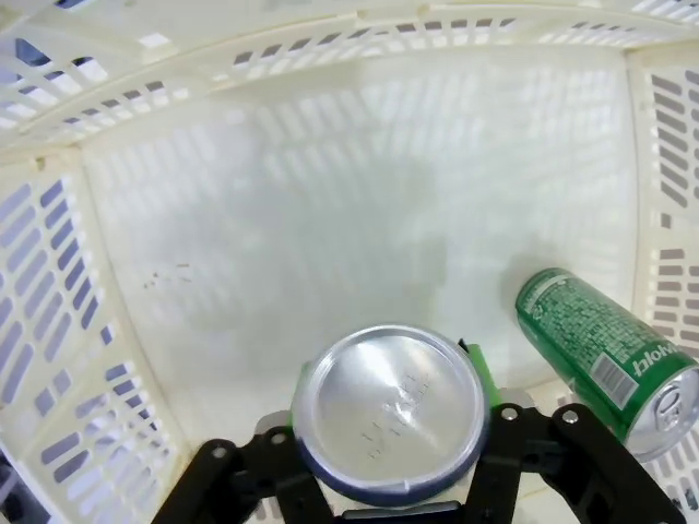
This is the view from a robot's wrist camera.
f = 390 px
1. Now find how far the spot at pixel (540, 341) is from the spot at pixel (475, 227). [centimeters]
Estimated: 7.6 centimeters.
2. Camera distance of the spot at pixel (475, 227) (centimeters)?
22.4 centimeters.
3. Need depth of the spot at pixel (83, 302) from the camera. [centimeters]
It's roughly 18.7 centimeters from the lens.
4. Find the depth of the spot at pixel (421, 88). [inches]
Looks like 7.7 inches.
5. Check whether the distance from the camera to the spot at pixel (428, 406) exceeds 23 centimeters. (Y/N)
N
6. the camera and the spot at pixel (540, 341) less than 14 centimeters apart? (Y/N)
N
